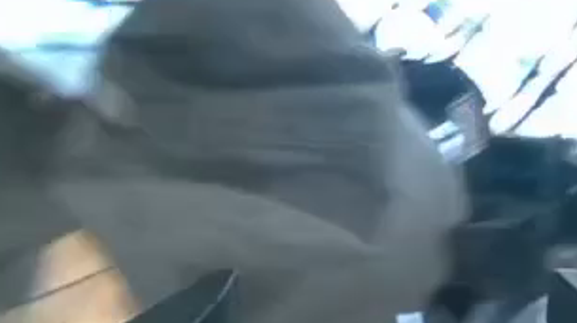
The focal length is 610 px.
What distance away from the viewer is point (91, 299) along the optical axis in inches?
24.38

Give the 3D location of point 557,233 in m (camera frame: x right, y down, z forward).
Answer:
(0.161, 0.043, 0.351)

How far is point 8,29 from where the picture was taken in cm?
341.4

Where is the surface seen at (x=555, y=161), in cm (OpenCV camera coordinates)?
(17.2, 0.0, 38.1)

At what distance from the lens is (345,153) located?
0.859 ft

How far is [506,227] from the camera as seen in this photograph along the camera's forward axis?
347 mm

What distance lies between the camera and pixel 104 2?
189.36 inches

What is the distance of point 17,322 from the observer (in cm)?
50.8

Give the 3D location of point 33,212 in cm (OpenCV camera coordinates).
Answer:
(-17.1, 3.5, 42.9)

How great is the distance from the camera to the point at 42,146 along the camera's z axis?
0.437m

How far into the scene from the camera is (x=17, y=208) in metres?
0.417

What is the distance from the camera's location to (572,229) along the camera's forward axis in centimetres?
35.2
